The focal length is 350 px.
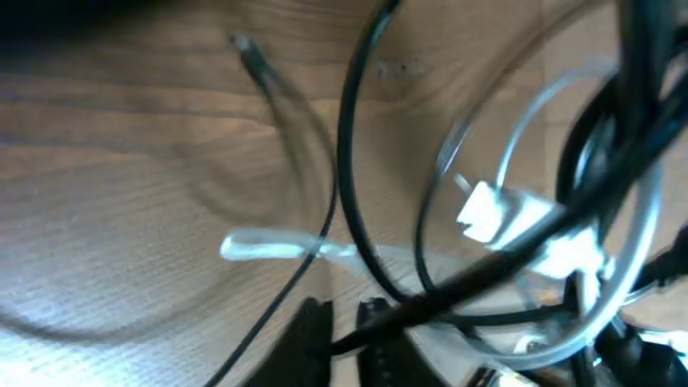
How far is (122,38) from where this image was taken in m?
0.168

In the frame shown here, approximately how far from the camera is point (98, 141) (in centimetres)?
16.3

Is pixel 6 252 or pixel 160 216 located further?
pixel 160 216

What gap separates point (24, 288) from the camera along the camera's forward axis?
0.147 m

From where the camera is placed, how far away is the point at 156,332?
0.187 m

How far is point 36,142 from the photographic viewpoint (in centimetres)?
14.7

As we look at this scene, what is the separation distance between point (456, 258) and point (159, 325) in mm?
355

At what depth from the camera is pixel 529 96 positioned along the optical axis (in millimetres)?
633

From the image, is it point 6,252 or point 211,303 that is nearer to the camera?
point 6,252

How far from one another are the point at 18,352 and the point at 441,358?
40.7 centimetres

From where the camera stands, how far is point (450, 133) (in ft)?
1.379

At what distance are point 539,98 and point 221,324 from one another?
2.305 ft

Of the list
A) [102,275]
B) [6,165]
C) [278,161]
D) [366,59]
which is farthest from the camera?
[366,59]

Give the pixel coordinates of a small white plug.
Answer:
(493, 211)

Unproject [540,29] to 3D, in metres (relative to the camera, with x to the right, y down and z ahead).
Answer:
(0.371, -0.315, 0.661)

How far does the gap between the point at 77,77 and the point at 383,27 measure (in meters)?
0.241

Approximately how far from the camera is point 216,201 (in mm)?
208

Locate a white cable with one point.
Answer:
(534, 105)

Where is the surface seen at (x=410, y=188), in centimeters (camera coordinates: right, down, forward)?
(6.6, -0.6, 36.1)
